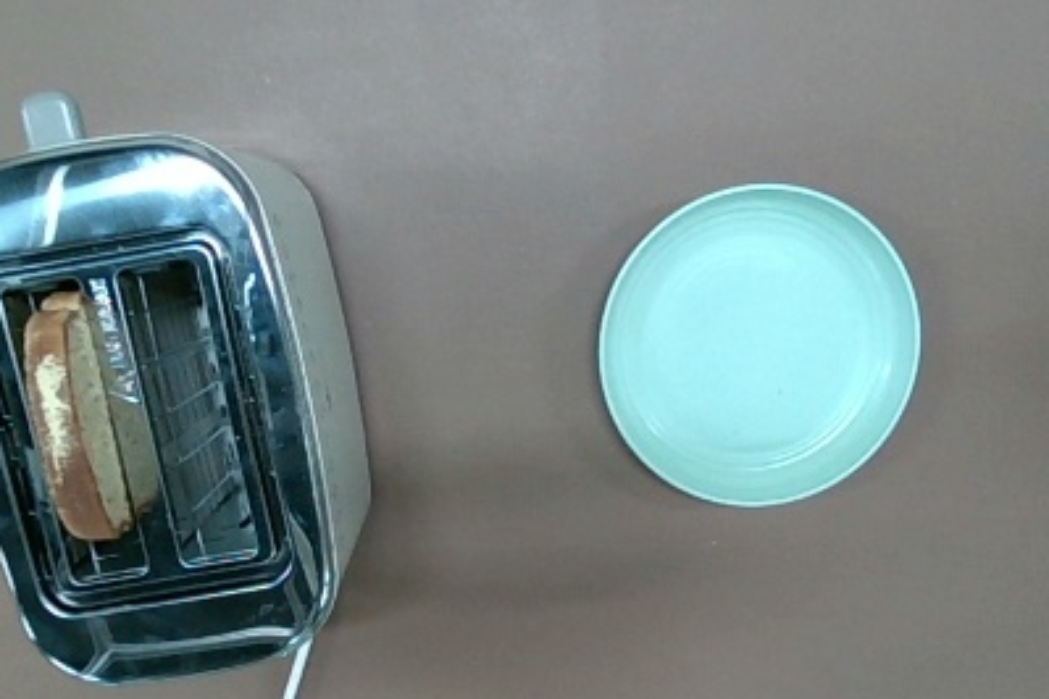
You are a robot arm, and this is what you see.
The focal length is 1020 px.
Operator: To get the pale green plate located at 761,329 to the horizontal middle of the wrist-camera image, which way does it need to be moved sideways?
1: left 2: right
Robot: 1
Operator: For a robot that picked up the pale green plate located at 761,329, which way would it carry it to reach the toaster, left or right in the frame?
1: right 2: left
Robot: 2
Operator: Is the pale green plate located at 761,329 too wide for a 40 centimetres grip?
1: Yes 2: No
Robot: 2
